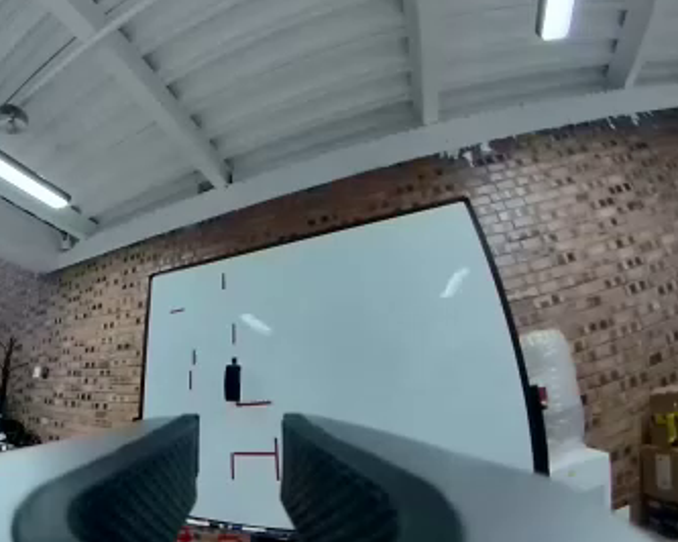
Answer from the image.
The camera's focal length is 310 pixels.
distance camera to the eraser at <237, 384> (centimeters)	88
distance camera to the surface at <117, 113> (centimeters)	147
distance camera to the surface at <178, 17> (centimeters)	115
